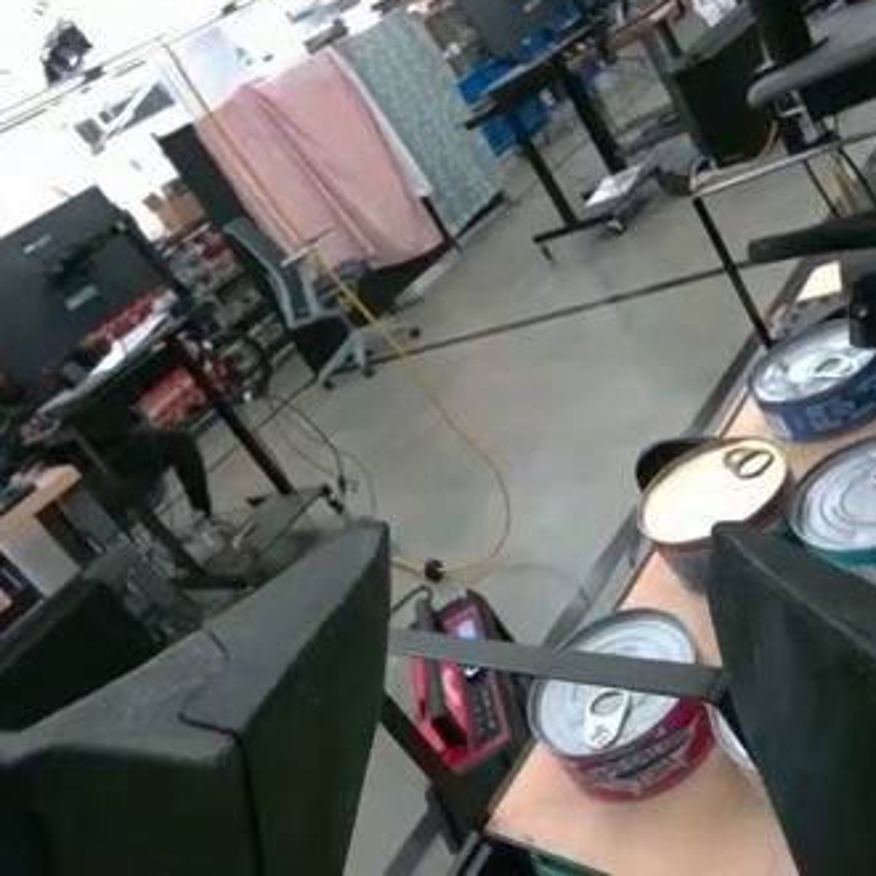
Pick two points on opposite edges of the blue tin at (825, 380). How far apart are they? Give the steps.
True size ~ 7.0 cm
Edge pixels: (763, 412), (875, 356)
Size in the image = sqrt((875 - 763)**2 + (412 - 356)**2) = 125 px
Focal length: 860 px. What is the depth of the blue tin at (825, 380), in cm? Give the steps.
Distance from the camera = focal length * true size / size in the image = 860 * 7.0 / 125 = 48.2 cm
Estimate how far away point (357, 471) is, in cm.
368.7
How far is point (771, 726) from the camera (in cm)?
8.7
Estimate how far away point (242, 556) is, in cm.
333.7
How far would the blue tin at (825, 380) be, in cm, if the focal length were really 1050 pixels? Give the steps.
Distance from the camera = focal length * true size / size in the image = 1050 * 7.0 / 125 = 58.8 cm
